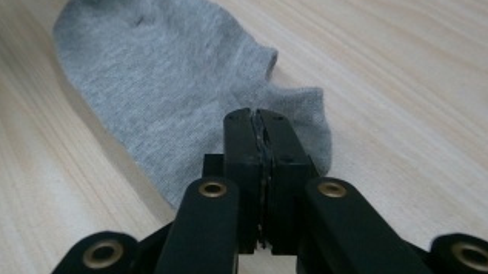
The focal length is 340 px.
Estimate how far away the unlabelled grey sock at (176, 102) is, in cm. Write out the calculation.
Real size ≈ 7.4 cm
Edges: (125, 146), (252, 39)
Apparent size = √((252 - 125)² + (146 - 39)²) = 166 px
Distance from the camera = focal length × real size / apparent size = 340 × 7.4 / 166 = 15.2 cm
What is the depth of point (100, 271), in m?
0.054
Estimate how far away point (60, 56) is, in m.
0.173
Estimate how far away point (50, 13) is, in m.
0.208
